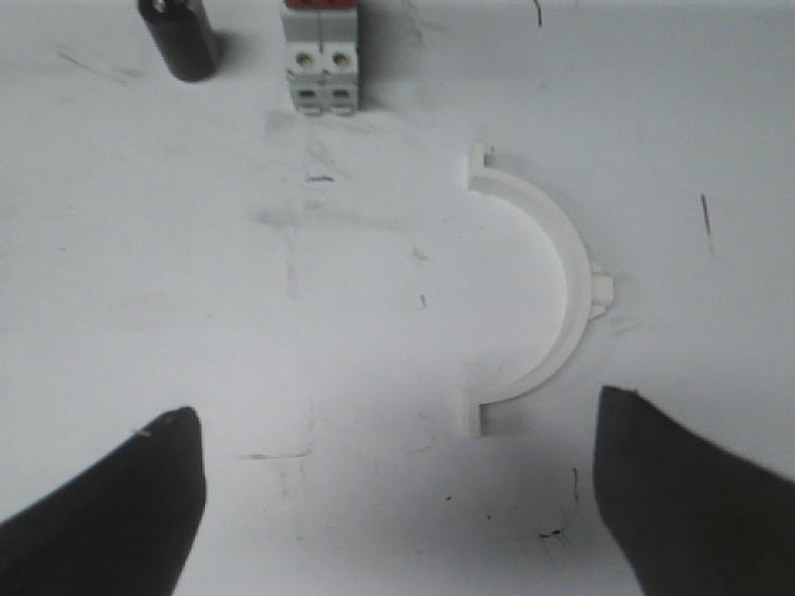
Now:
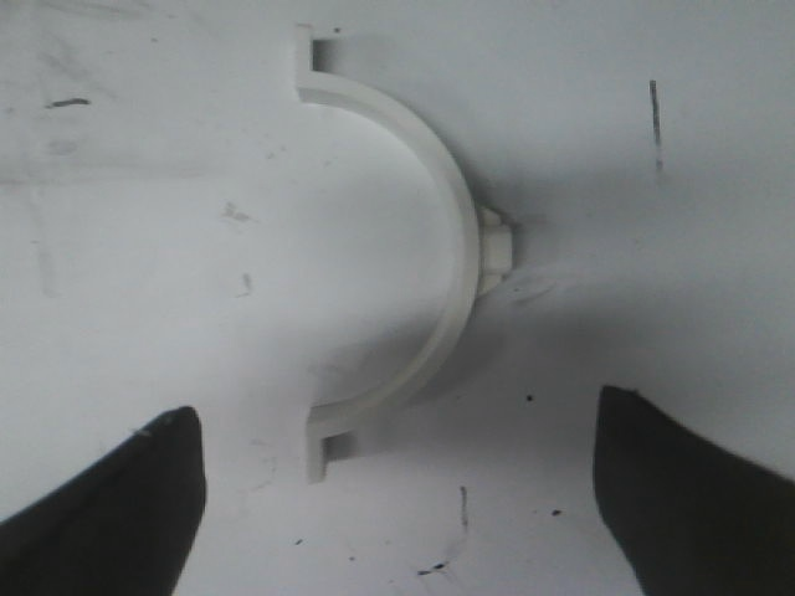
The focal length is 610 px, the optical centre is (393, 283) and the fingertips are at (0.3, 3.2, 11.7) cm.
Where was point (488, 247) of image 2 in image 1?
[597, 286]
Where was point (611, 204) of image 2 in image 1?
[679, 271]
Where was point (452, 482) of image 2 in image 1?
[567, 463]
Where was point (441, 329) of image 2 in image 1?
[562, 340]
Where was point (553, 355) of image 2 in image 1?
[641, 374]
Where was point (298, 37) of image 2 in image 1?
[473, 149]
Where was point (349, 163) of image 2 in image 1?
[497, 229]
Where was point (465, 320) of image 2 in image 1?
[579, 337]
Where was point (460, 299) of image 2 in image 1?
[575, 323]
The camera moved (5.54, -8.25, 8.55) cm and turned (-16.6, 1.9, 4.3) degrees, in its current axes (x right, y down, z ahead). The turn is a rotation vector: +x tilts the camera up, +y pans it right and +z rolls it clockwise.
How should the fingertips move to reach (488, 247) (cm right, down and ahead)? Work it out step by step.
Match in image 1: (597, 286)
Lens distortion: small
Corrected for the turn = (597, 286) rotated by (16.6, -1.9, -4.3) degrees = (576, 90)
Parallax in y = 90 - 247 = -157 px
Pixels from centre = 90 - 283 = -193 px
Depth = (focal length * move down - pixels from centre * move ahead) / parallax = (610 * (-8.25) - (-193) * 8.55) / (-157) = (-5032.5 - (-1650.15)) / (-157) = -3382.35 / (-157) = 21.5 cm
Right of the camera = (x - centre x) * depth / focal length = (488 - 393) * 21.5 / 610 = 3.3 cm
Down from the camera = (y - centre y) * depth / focal length = (247 - 283) * 21.5 / 610 = -1.3 cm
Offset = (right, down, depth) - fingertips = (3.3, -1.3, 21.5) - (0.3, 3.2, 11.7) = (3.0, -4.5, 9.8) cm
Between the fingers? no
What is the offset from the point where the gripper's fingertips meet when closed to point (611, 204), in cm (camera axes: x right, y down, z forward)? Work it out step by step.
Match in image 1: (679, 271)
Lens distortion: small
Corrected for the turn = (679, 271) rotated by (16.6, -1.9, -4.3) degrees = (661, 68)
Parallax in y = 68 - 204 = -136 px
Pixels from centre = 68 - 283 = -215 px
Depth = (focal length * move down - pixels from centre * move ahead) / parallax = (610 * (-8.25) - (-215) * 8.55) / (-136) = (-5032.5 - (-1838.25)) / (-136) = -3194.25 / (-136) = 23.5 cm
Right of the camera = (x - centre x) * depth / focal length = (611 - 393) * 23.5 / 610 = 8.4 cm
Down from the camera = (y - centre y) * depth / focal length = (204 - 283) * 23.5 / 610 = -3.0 cm
Offset = (right, down, depth) - fingertips = (8.4, -3.0, 23.5) - (0.3, 3.2, 11.7) = (8.1, -6.2, 11.8) cm
Between the fingers? no
